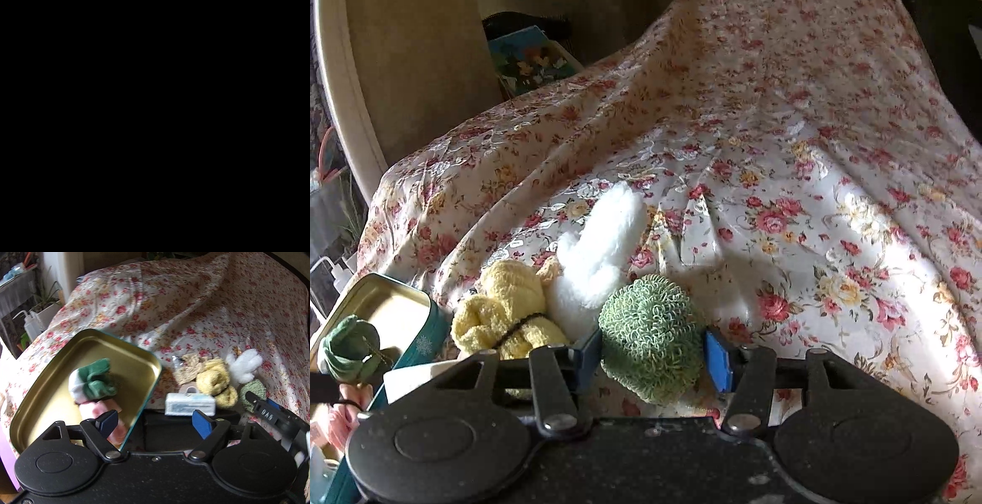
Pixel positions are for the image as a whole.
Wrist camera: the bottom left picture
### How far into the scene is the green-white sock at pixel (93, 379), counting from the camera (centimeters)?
20.9cm

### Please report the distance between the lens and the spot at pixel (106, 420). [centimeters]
10.4cm

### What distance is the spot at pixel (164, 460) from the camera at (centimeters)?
5.7cm

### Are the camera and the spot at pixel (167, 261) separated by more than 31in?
no

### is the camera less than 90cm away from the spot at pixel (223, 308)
yes

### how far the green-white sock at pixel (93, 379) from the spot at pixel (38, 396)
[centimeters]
14.3cm

